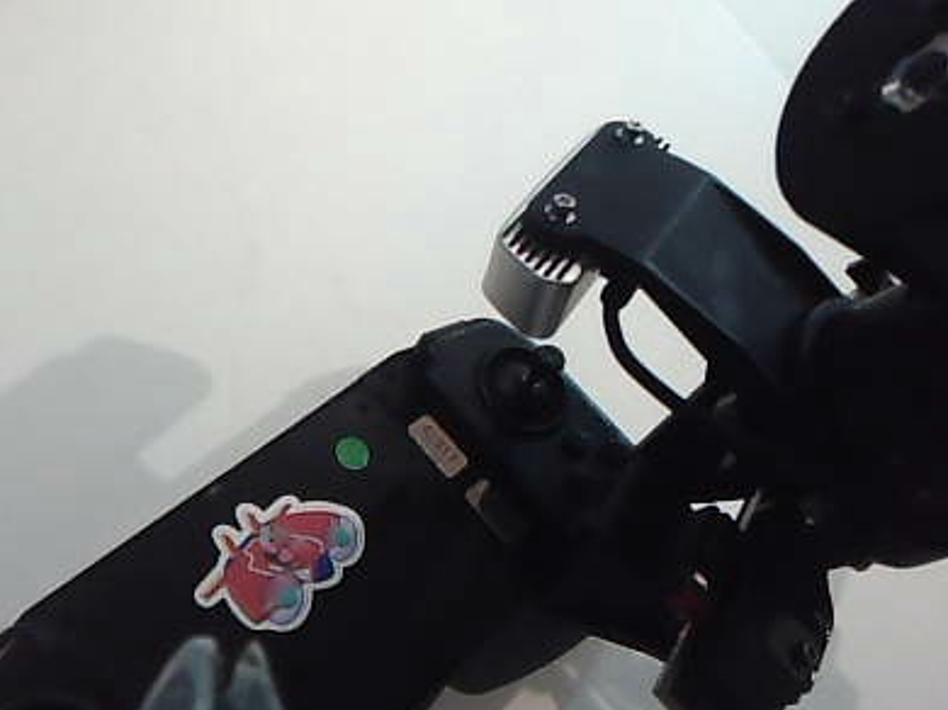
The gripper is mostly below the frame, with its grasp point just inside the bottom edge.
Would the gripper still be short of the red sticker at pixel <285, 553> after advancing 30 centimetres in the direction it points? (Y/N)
N
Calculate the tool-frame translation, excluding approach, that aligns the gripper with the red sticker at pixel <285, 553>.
left 0.4 centimetres / down 13.4 centimetres
